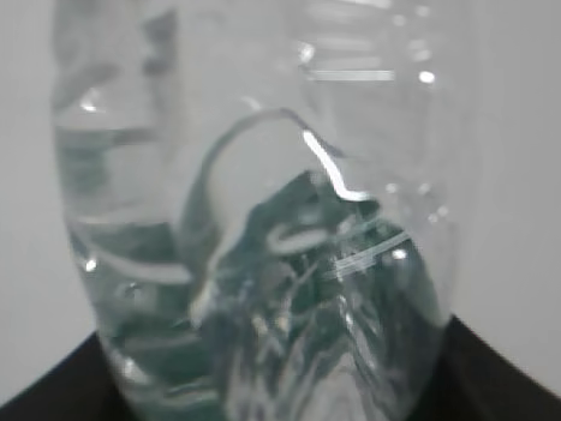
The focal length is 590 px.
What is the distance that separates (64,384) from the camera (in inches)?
3.24

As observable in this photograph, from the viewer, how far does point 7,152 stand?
305mm

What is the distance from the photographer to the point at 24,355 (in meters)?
0.307

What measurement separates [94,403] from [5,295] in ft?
0.811

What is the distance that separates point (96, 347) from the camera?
0.093 metres

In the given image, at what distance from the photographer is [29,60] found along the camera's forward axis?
0.323 m

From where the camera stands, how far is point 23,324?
307 mm

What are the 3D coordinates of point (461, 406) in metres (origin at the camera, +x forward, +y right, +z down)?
(0.080, 0.024, 0.026)

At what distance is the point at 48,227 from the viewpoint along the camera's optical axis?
32.8cm

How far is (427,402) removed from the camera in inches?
3.82

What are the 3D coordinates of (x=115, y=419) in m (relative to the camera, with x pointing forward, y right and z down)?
(0.085, -0.023, 0.029)

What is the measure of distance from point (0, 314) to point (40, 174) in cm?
7.8

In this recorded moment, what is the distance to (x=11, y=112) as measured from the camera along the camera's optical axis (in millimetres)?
309

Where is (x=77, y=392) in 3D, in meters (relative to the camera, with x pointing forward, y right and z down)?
(0.080, -0.027, 0.024)

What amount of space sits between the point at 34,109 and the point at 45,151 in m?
0.024
